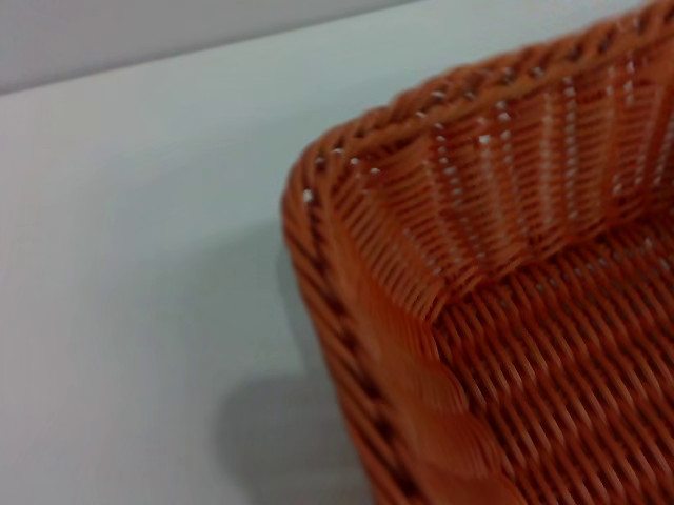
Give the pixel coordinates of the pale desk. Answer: (138, 264)
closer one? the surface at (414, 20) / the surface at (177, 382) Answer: the surface at (177, 382)
